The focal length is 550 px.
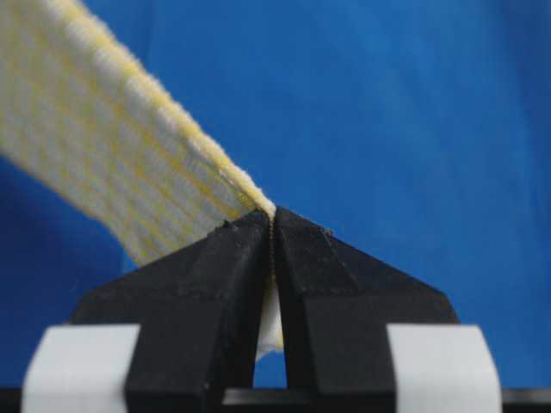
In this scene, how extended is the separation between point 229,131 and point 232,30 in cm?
8.4

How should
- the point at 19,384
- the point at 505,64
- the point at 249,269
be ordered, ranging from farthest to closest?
the point at 505,64 > the point at 19,384 > the point at 249,269

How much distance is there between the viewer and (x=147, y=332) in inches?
3.08

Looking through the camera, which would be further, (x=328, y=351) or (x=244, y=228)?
(x=244, y=228)

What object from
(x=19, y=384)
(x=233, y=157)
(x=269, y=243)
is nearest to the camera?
(x=269, y=243)

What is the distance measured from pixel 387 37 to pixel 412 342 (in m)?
0.378

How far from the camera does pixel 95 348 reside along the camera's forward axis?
0.243 feet

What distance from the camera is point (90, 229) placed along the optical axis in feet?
0.977

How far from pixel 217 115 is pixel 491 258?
0.665 ft

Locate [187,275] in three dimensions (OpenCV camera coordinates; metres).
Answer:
(-0.015, 0.013, 0.101)

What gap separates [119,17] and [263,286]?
0.283 meters

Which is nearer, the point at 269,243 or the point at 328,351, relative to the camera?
the point at 328,351

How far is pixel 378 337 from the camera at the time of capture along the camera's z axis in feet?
0.250

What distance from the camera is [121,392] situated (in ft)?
0.224

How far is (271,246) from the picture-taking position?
157mm

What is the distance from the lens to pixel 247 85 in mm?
369

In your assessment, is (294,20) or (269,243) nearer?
(269,243)

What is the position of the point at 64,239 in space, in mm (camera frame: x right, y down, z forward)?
(-108, 20, 293)

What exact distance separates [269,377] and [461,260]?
0.488 ft

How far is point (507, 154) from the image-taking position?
1.307ft

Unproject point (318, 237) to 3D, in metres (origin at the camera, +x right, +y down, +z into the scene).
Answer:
(0.013, 0.008, 0.129)

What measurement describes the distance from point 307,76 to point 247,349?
29.2cm

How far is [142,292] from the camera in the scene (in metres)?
0.092
